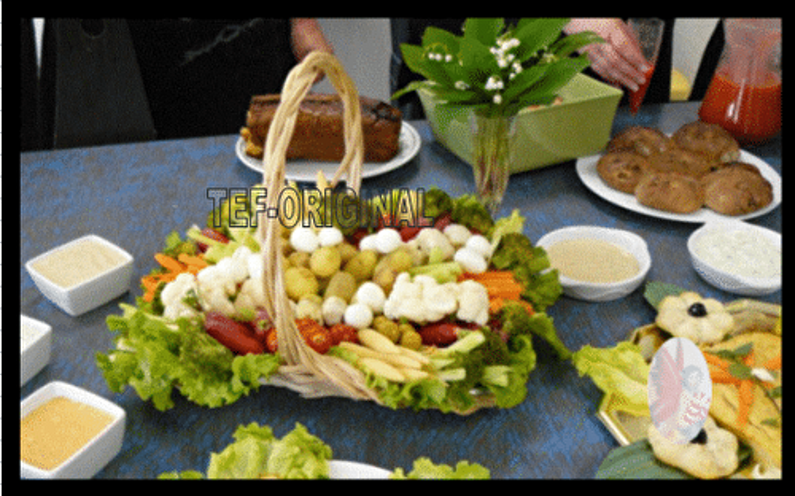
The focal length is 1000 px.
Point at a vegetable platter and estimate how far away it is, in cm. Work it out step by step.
Location: (339, 296)
Endpoints: (110, 318), (558, 290)
Apparent size = √((558 - 110)² + (318 - 290)²) = 449 px
Real size ≈ 50.1 cm
Distance from the camera = focal length × real size / apparent size = 1000 × 50.1 / 449 = 111.6 cm
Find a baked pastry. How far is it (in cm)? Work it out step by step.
Location: (325, 127)
Endpoints: (244, 127), (399, 131)
Apparent size = √((399 - 244)² + (131 - 127)²) = 155 px
Real size ≈ 23.0 cm
Distance from the camera = focal length × real size / apparent size = 1000 × 23.0 / 155 = 148.4 cm
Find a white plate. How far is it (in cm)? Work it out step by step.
Location: (694, 217)
Endpoints: (581, 180), (779, 196)
Apparent size = √((779 - 581)² + (196 - 180)²) = 199 px
Real size ≈ 28.6 cm
Distance from the camera = focal length × real size / apparent size = 1000 × 28.6 / 199 = 143.7 cm
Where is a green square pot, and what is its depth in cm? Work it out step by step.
Location: (538, 126)
Endpoints: (434, 134), (614, 116)
Apparent size = √((614 - 434)² + (134 - 116)²) = 181 px
Real size ≈ 26.3 cm
Distance from the camera = focal length × real size / apparent size = 1000 × 26.3 / 181 = 145.3 cm
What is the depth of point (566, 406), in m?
1.098
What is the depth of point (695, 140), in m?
1.452
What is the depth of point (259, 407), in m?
1.097
